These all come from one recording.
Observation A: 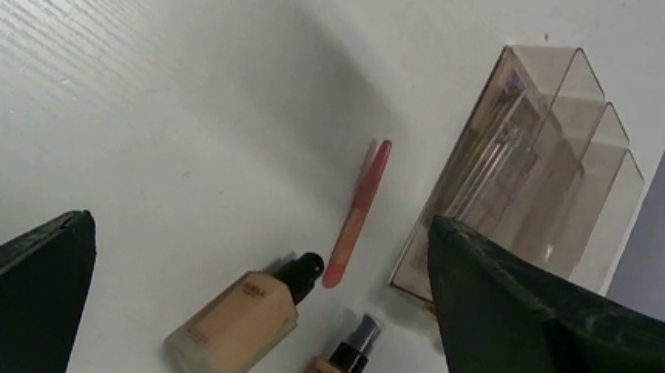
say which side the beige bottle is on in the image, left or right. left
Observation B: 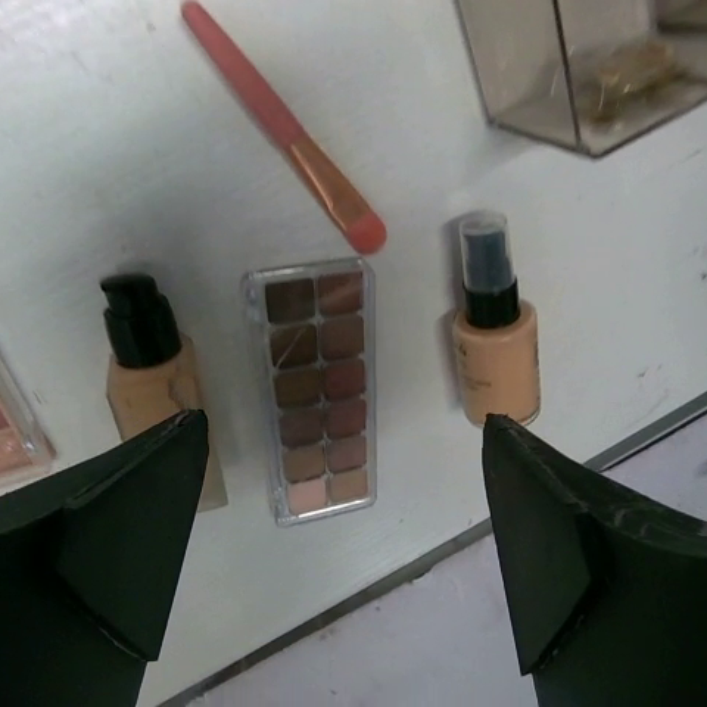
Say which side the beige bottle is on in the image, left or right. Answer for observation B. right
